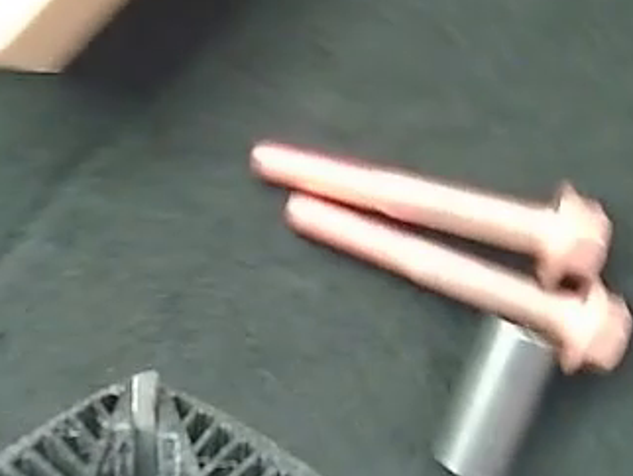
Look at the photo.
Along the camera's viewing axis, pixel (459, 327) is 19.2 centimetres out.
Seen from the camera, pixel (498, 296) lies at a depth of 18.5 centimetres.
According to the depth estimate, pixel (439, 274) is 18.5 centimetres from the camera.
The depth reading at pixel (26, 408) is 19.5 centimetres.
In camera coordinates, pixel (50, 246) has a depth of 19.0 centimetres.
